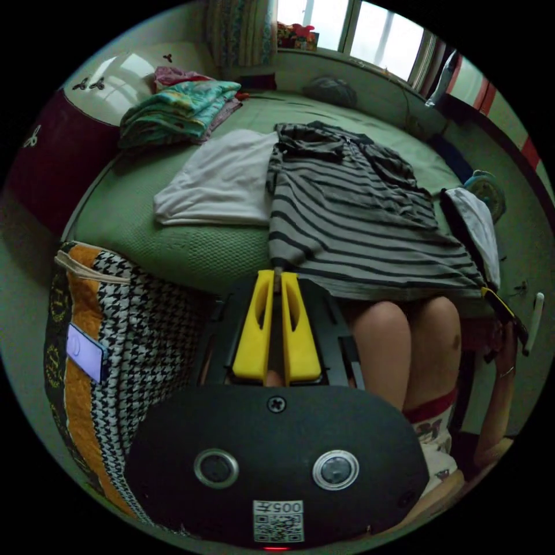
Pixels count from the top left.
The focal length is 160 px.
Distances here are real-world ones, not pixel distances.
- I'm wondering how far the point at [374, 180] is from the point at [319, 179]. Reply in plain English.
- Looks like 8.8 inches.
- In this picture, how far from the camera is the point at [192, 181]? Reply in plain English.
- Looks like 14.4 inches.
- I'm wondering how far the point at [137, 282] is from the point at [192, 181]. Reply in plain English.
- Roughly 12.6 inches.
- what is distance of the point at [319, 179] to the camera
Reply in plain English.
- It's roughly 15.7 inches from the lens.
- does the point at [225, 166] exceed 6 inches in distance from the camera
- yes
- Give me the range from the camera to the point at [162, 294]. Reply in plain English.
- Roughly 16.8 inches.
